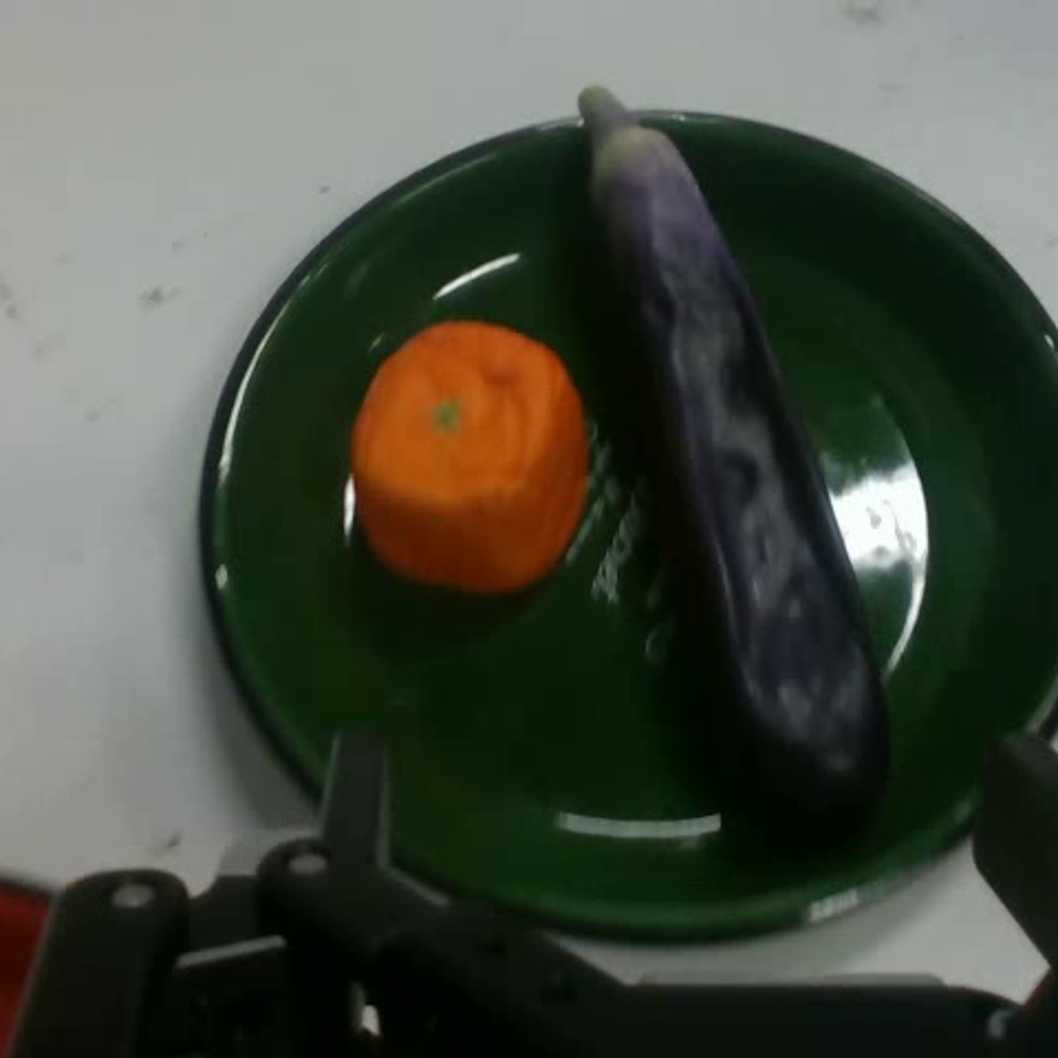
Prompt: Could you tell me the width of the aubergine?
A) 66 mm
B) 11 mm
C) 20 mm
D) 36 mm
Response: D) 36 mm

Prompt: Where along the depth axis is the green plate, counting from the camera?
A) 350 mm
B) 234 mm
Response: A) 350 mm

